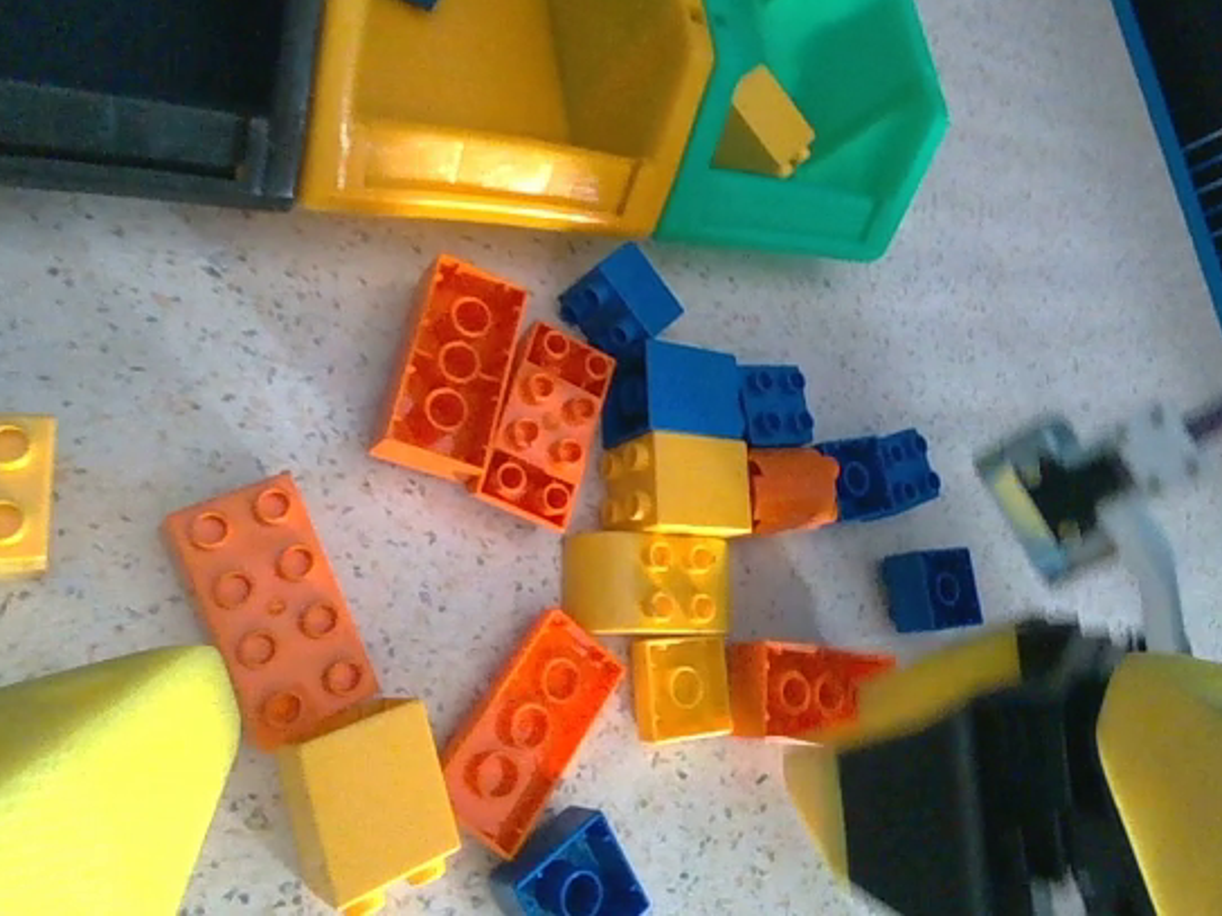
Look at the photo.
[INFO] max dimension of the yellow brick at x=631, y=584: 5.6 cm
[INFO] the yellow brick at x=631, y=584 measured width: 3.1 cm
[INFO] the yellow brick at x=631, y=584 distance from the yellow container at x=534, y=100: 18.5 cm
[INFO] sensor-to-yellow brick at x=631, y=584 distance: 28.0 cm
